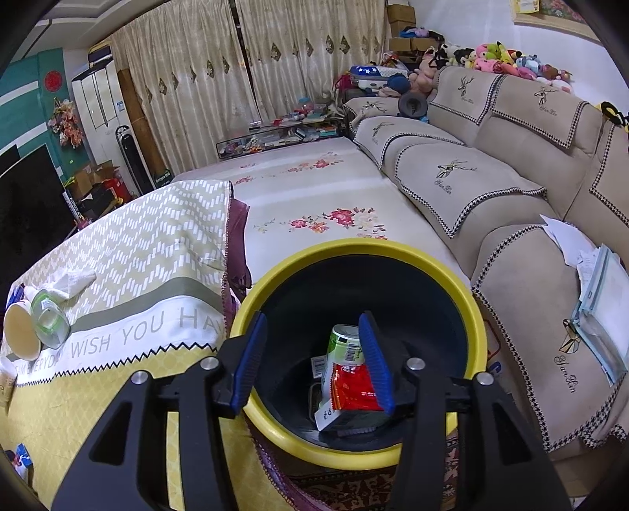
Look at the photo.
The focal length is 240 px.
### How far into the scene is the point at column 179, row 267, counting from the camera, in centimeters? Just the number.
20.8

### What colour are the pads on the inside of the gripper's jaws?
Blue

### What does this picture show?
A gripper is held over a bin with some rubbish in it, in a cluttered living room with a sofa, a cloth-covered table and a row of soft toys.

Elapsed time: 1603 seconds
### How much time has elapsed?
1603 seconds

